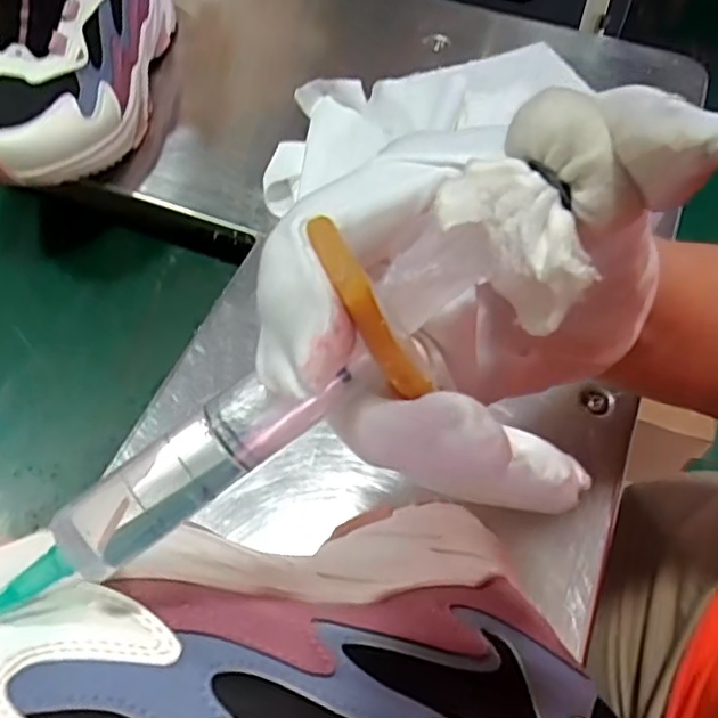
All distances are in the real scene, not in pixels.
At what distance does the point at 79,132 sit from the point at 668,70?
427 millimetres

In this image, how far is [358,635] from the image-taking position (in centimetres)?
18.3

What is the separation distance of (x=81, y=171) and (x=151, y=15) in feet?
0.48

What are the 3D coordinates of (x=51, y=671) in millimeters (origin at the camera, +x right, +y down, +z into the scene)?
(-59, 59, 134)

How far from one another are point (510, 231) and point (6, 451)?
0.34m

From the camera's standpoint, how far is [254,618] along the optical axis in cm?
17.0

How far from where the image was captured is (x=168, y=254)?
45.9 centimetres

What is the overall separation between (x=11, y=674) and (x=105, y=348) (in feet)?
1.01

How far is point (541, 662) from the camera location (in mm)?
212

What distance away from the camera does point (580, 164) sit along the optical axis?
5.08 inches

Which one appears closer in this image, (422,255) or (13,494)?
(422,255)

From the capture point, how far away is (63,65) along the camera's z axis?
1.355 ft

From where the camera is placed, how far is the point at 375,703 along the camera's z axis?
16.4 cm

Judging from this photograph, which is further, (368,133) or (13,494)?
(368,133)

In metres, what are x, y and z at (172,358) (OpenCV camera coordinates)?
(-0.109, -0.001, 0.404)

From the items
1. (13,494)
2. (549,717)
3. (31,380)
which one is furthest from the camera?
(31,380)

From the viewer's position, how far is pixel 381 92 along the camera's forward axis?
46.8 cm

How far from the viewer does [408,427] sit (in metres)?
0.14

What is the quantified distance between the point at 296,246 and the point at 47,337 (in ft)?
1.16

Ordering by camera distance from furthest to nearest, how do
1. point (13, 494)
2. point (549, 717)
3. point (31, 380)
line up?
1. point (31, 380)
2. point (13, 494)
3. point (549, 717)

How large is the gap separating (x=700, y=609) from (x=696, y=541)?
0.05m

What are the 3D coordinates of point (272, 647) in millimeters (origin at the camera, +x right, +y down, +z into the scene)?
(-20, 66, 162)

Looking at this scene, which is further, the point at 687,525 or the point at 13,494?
the point at 687,525
